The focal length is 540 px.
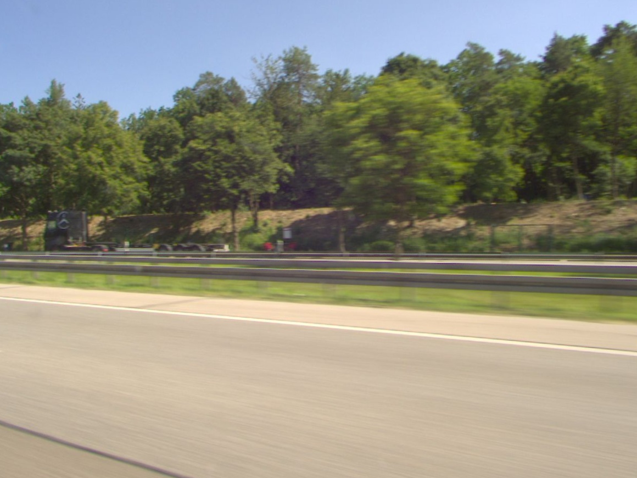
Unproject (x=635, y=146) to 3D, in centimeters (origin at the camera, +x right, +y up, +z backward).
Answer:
(3423, 954, -5911)

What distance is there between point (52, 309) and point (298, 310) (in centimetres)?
520

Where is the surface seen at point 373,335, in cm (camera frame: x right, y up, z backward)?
(83, -143, -830)

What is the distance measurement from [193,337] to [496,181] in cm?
4140

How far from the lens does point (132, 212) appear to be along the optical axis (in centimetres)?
7085

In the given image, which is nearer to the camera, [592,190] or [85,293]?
[85,293]

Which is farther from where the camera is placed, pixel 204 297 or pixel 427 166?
pixel 427 166

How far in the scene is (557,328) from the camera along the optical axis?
9009 mm

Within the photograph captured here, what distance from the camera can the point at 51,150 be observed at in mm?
52293

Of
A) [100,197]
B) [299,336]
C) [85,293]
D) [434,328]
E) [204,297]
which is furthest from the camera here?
[100,197]

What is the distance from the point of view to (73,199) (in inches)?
1880

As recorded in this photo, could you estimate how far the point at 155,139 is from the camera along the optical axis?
54.2 meters

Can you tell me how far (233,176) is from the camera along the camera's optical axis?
44931mm

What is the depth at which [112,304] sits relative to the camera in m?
12.3

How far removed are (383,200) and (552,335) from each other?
1616 centimetres

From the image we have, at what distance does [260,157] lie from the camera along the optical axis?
45383mm

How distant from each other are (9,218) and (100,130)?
86.0ft

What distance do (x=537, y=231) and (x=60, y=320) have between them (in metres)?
42.1

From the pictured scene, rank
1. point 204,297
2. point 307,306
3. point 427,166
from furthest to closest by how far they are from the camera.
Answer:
point 427,166, point 204,297, point 307,306

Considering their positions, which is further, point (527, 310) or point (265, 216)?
point (265, 216)

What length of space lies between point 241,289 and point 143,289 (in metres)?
3.10

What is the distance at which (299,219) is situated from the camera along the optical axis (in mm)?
54436

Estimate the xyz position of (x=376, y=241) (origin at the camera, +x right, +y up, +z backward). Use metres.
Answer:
(5.07, -0.22, -47.61)
